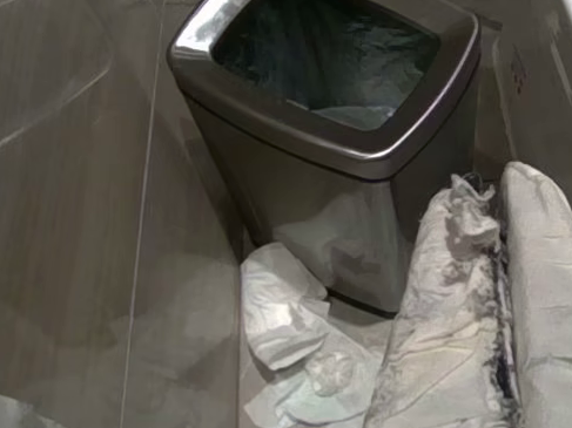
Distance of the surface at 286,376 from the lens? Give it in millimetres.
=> The depth is 806 mm.
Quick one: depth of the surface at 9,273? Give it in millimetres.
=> Roughly 428 mm.
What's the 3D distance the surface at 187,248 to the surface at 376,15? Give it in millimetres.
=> My estimate is 265 mm.
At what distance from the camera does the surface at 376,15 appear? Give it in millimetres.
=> 669 mm.
